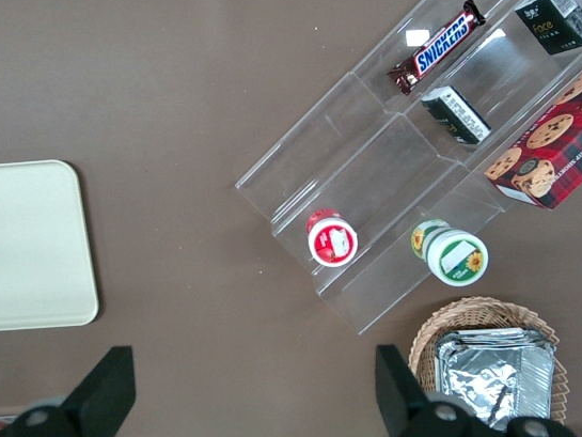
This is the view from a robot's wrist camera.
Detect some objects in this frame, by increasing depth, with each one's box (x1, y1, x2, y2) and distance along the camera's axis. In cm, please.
white green bottle: [411, 219, 488, 286], 38.5 cm
red white jar: [306, 208, 358, 267], 42.4 cm
small black box: [421, 87, 490, 144], 45.5 cm
wicker basket: [409, 297, 569, 423], 62.9 cm

